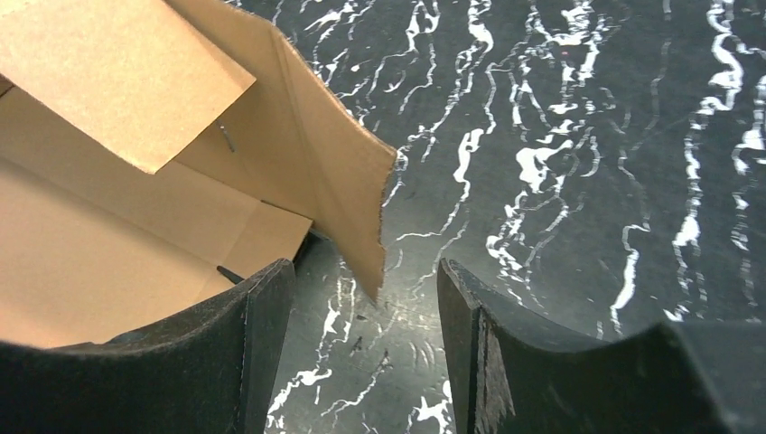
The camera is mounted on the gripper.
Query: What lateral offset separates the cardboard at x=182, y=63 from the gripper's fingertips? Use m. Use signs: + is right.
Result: -0.061
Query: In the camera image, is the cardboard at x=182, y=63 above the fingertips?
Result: yes
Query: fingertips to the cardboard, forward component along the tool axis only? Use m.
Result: 0.046
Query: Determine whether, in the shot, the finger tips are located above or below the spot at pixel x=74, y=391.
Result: above
